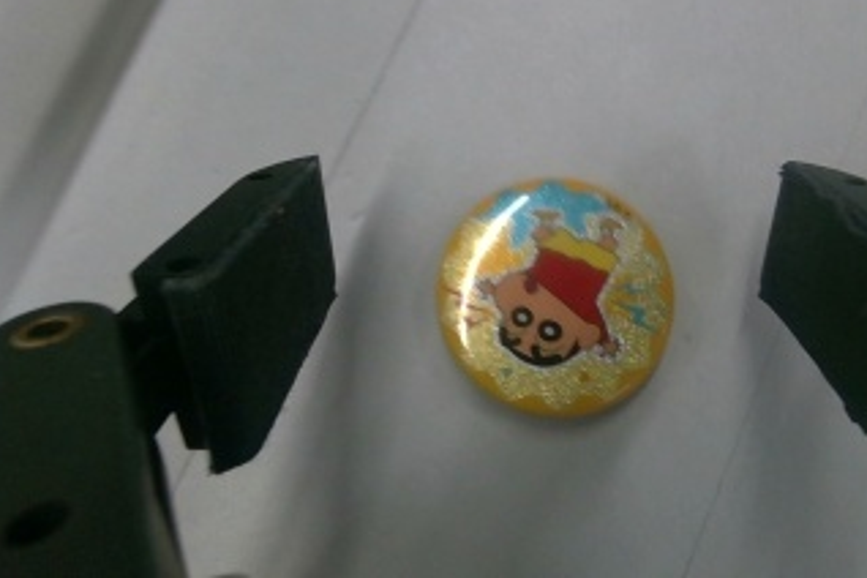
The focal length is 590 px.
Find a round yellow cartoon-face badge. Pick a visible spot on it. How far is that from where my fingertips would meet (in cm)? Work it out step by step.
Where the fingertips would meet: at (536, 225), depth ~ 10.8 cm
Round yellow cartoon-face badge: at (554, 284), depth ~ 10.8 cm
Forward = object depth - fingertip depth = 10.8 - 10.8 = 0.0 cm
Right of the fingertips ~ 0.3 cm
Down from the fingertips ~ 1.1 cm
Total distance = sqrt(forward**2 + right**2 + down**2) = sqrt(0.0**2 + 0.3**2 + 1.1**2) = 1.1 cm
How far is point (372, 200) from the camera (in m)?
0.117
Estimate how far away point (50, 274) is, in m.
0.116
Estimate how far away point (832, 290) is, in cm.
8.4
